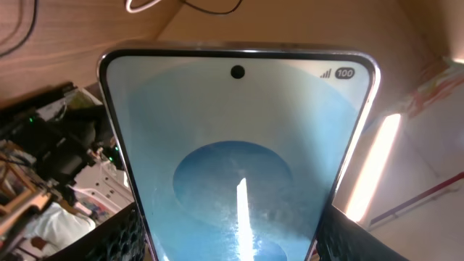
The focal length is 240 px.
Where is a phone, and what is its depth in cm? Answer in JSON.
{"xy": [237, 117], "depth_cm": 6.5}
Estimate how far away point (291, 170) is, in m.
0.074
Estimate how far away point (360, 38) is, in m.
0.761
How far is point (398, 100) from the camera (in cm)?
83.6
